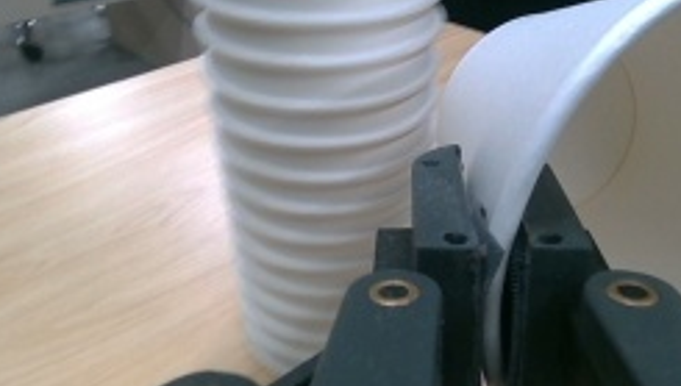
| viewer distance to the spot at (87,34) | 224.0 cm |
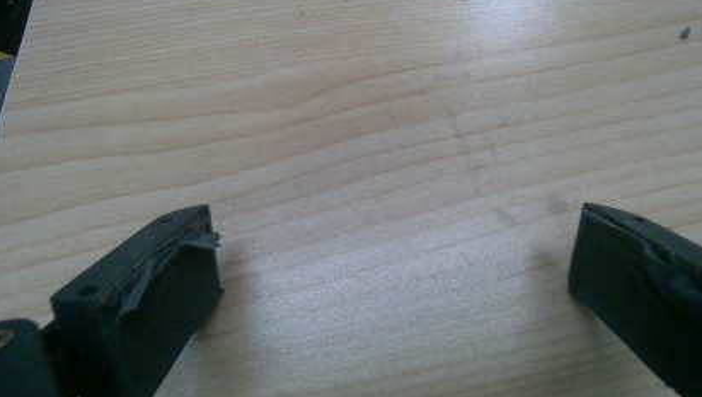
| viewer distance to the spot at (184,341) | 7.5 cm |
